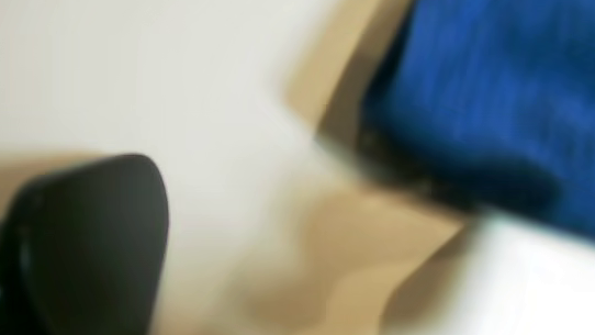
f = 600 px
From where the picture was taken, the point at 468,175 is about 12.6 centimeters away.
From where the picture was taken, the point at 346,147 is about 12.8 centimeters away.
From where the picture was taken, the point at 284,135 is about 12.5 centimeters away.
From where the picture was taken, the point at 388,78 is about 12.3 centimeters away.
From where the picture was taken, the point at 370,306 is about 12.4 centimeters away.
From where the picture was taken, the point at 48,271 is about 7.2 centimeters away.
